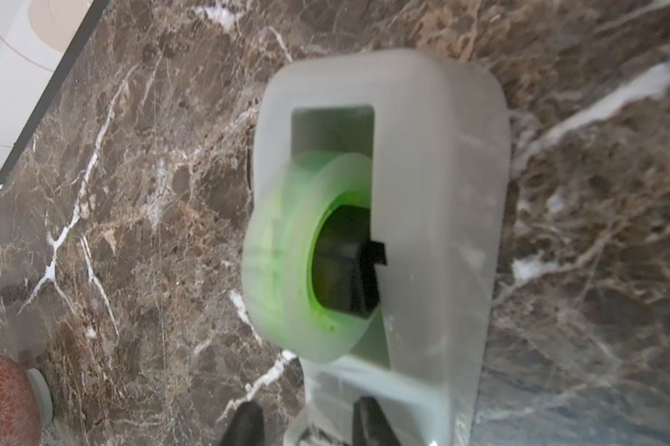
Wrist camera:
**Is the tape dispenser at (x=432, y=192) left or right of the gripper, and by how much? Tell me briefly.**
Around 2.4 centimetres right.

**How far forward must the end effector still travel before its fingertips draw even with the tape dispenser at (x=432, y=192)? Tell me briefly.**
Roughly 0.7 centimetres.

**State the up/down offset of the tape dispenser at (x=432, y=192) from the gripper's pointing line in the tool frame. Tell me briefly.**
Approximately 5.5 centimetres up.

